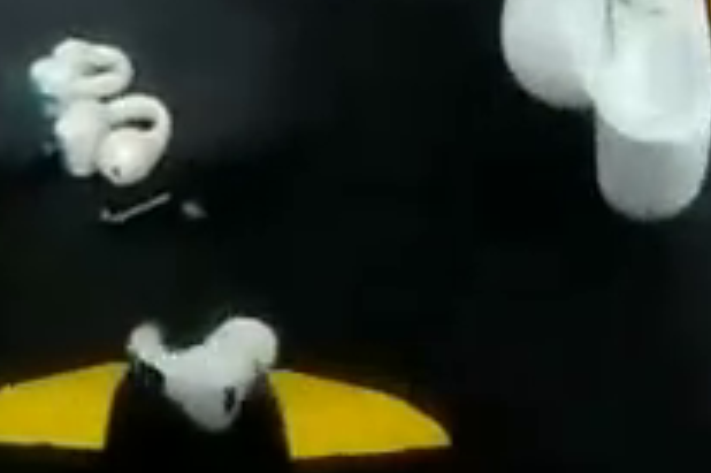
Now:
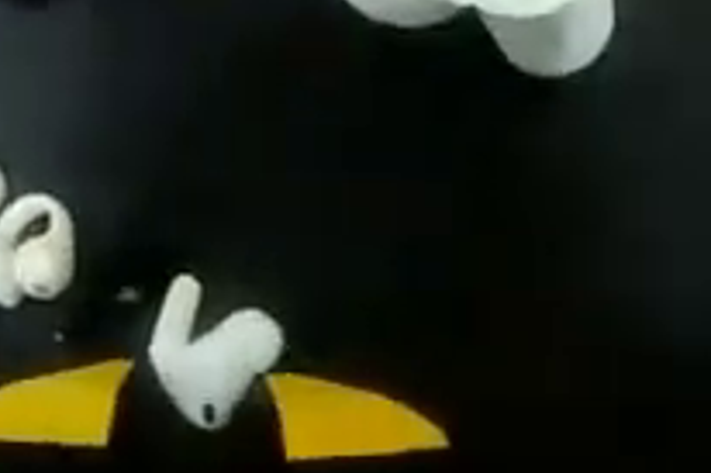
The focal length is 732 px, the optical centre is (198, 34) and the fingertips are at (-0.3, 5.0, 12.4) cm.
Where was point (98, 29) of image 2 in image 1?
[277, 2]
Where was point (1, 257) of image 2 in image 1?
[96, 129]
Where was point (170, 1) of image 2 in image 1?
[352, 11]
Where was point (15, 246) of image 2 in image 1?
[112, 128]
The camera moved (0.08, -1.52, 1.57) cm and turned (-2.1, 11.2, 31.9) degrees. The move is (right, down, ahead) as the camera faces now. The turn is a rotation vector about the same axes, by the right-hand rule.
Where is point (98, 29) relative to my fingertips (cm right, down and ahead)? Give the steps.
Match in image 1: (277, 2)
Lens distortion: small
With the camera's turn undone = (277, 2) rotated by (2.1, -11.2, -31.9) degrees = (104, -22)
Disparity in y = -22 − 29 = -51 px
Pixels from centre = -22 − 34 = -56 px
Depth = (focal length × move down − pixels from centre × move ahead) / disparity = (732 × (-1.52) − (-56) × 1.57) / (-51) = (-1112.64 − (-87.92)) / (-51) = -1024.72 / (-51) = 20.1 cm
Right of the camera = (x − centre x) × depth / focal length = (98 − 198) × 20.1 / 732 = -2.7 cm
Down from the camera = (y − centre y) × depth / focal length = (29 − 34) × 20.1 / 732 = -0.1 cm
From the fingertips = (right, down, depth) − fingertips = (-2.7, -0.1, 20.1) − (-0.3, 5.0, 12.4) = (-2.4, -5.1, 7.7) cm
Between the fingers? no
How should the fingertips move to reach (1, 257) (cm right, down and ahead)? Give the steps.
Match in image 1: (96, 129)
Lens distortion: too large to triangulate
Depth by eye ≈ 15.9 cm
Right of the camera ≈ -4.5 cm
Down from the camera ≈ 5.1 cm
From the fingertips = (right, down, depth) − fingertips = (-4.5, 5.1, 15.9) − (-0.3, 5.0, 12.4) = (-4.2, 0.1, 3.5) cm
Between the fingers? no
